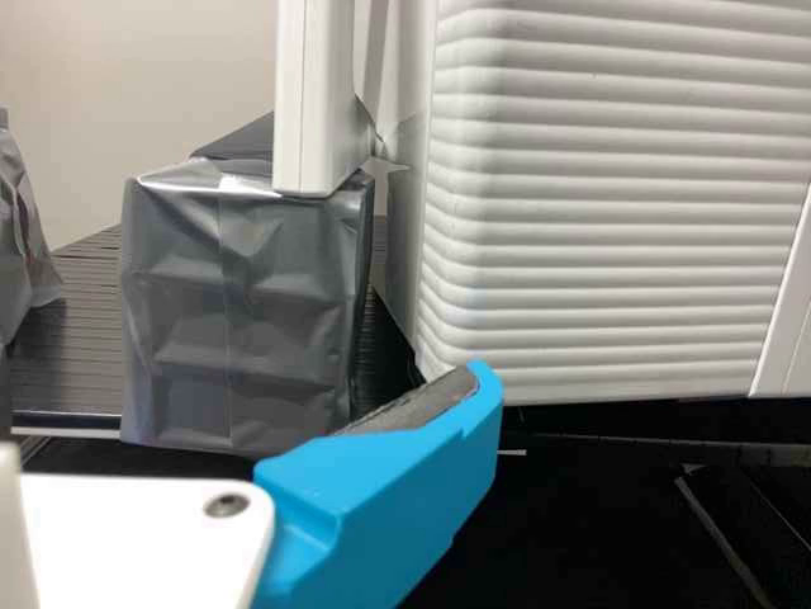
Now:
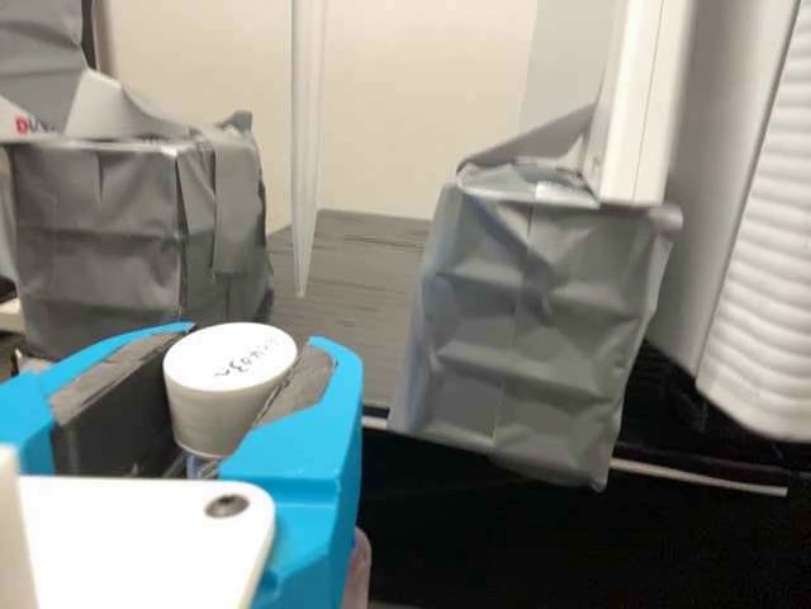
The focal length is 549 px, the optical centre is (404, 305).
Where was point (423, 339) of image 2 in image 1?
[137, 344]
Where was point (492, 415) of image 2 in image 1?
[225, 414]
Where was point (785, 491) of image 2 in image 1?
[524, 451]
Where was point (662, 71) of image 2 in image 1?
[312, 60]
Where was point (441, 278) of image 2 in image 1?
[141, 279]
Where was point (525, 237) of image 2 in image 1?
[216, 232]
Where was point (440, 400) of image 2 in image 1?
[169, 405]
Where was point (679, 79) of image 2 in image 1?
[331, 68]
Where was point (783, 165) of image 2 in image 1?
[440, 150]
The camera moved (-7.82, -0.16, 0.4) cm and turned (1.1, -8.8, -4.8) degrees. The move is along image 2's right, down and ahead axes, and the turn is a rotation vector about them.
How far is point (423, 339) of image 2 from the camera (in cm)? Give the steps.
Match in image 1: (137, 344)
Lens distortion: small
Corrected for the turn = (137, 344) rotated by (-1.1, 8.8, 4.8) degrees = (232, 334)
Parallax in x = 232 − 423 = -191 px
Pixels from centre = 232 − 404 = -172 px
Depth = (focal length × move right − pixels from centre × move ahead) ÷ parallax = (549 × (-7.82) − (-172) × 0.4) ÷ (-191) = (-4293.18 − (-68.8)) ÷ (-191) = -4224.38 ÷ (-191) = 22.1 cm
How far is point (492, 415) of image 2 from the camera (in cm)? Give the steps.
Match in image 1: (225, 414)
Lens distortion: small
Corrected for the turn = (225, 414) rotated by (-1.1, 8.8, 4.8) degrees = (305, 409)
Parallax in x = 305 − 492 = -187 px
Pixels from centre = 305 − 404 = -99 px
Depth = (focal length × move right − pixels from centre × move ahead) ÷ parallax = (549 × (-7.82) − (-99) × 0.4) ÷ (-187) = (-4293.18 − (-39.6)) ÷ (-187) = -4253.58 ÷ (-187) = 22.7 cm
